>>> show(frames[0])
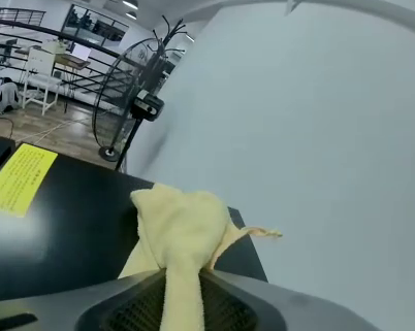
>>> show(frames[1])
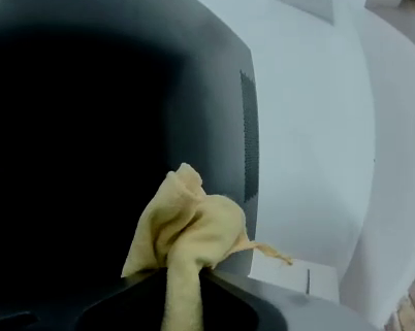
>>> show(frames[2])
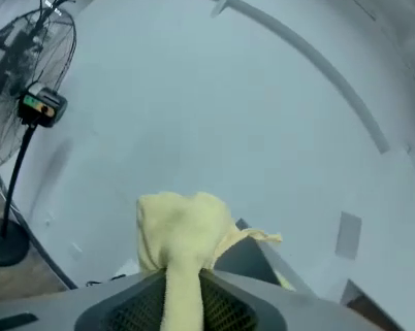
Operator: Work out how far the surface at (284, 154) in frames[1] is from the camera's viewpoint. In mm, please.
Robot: 475 mm
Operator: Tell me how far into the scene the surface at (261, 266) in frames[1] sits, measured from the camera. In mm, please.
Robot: 362 mm
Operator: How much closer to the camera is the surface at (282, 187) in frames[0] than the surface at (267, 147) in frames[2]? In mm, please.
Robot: 236 mm
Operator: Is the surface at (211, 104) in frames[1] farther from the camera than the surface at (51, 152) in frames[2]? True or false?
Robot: false
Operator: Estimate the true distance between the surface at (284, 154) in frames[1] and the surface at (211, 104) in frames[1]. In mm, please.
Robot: 386 mm
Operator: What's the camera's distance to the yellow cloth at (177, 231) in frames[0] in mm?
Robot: 105 mm
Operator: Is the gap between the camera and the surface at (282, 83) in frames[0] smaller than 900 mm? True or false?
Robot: true
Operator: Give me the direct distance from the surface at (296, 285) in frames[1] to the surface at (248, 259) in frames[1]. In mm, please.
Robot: 151 mm
